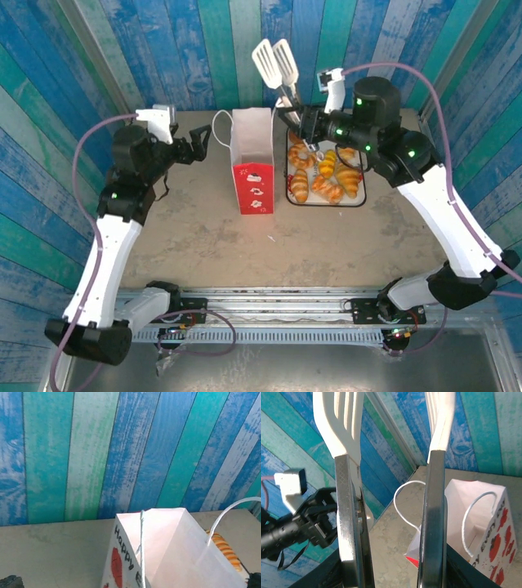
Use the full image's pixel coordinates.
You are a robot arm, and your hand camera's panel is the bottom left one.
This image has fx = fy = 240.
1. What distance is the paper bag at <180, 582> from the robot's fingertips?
I'd put it at 290 mm.
